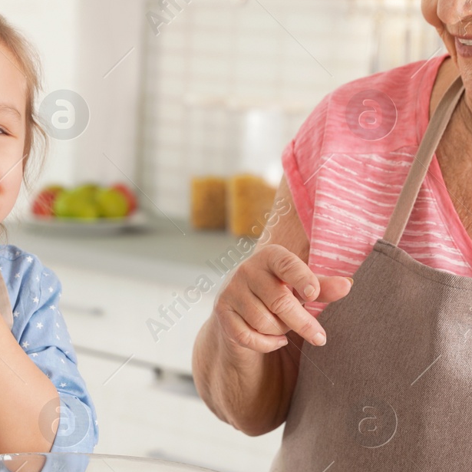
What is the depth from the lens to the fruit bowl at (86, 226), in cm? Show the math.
Edges: (28, 227), (148, 223)
Physical size across the view ~ 29.6 cm
Size in the image = sqrt((148 - 28)**2 + (227 - 223)**2) = 120 px
Focal length ~ 1170 px
Distance from the camera = focal length * physical size / size in the image = 1170 * 29.6 / 120 = 288.6 cm
